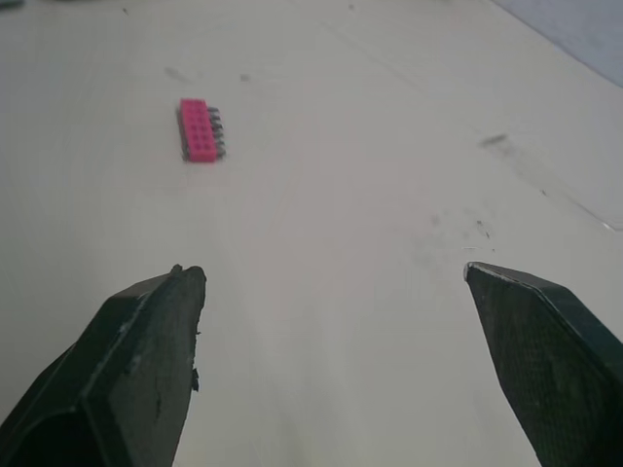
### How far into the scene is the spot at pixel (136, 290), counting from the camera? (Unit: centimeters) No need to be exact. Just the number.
7

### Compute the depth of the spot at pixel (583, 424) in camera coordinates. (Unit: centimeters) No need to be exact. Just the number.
6

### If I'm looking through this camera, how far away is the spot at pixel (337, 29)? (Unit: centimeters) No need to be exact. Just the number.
40

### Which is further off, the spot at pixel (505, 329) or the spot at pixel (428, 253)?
spot at pixel (428, 253)

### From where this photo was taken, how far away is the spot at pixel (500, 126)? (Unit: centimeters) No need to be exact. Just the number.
40

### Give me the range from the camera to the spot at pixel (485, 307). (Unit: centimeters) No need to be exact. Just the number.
9

